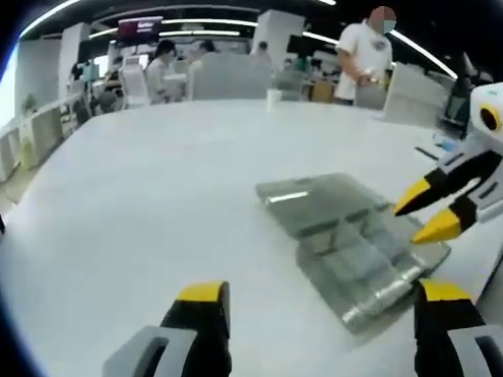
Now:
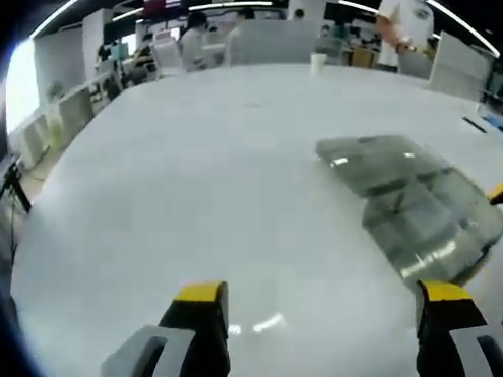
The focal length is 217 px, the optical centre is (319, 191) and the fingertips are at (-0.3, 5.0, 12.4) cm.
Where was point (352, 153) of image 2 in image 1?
[286, 195]
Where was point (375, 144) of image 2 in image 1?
[311, 185]
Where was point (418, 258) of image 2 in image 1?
[351, 296]
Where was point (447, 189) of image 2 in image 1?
[381, 225]
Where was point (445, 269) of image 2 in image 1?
[375, 306]
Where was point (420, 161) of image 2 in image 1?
[352, 200]
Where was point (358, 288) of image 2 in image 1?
[296, 325]
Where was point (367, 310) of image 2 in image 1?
[303, 346]
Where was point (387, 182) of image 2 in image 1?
[317, 223]
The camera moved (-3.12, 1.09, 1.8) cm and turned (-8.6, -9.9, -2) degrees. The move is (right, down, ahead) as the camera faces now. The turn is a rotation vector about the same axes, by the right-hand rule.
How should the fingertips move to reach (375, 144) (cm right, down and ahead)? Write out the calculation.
Same point in image 1: (311, 185)
Lens distortion: too large to triangulate
Depth by eye ~ 32.2 cm
Right of the camera ~ 8.7 cm
Down from the camera ~ -7.2 cm
From the fingertips = (right, down, depth) - fingertips = (8.7, -7.2, 32.2) - (-0.3, 5.0, 12.4) = (9.0, -12.2, 19.8) cm
Is that point where the fingertips would close? no
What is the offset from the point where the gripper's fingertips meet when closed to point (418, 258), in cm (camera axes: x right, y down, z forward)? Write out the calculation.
Same point in image 1: (351, 296)
Lens distortion: too large to triangulate
Depth by eye ~ 16.6 cm
Right of the camera ~ 8.5 cm
Down from the camera ~ 5.8 cm
From the fingertips = (right, down, depth) - fingertips = (8.5, 5.8, 16.6) - (-0.3, 5.0, 12.4) = (8.8, 0.8, 4.2) cm
Is that point where the fingertips would close? no
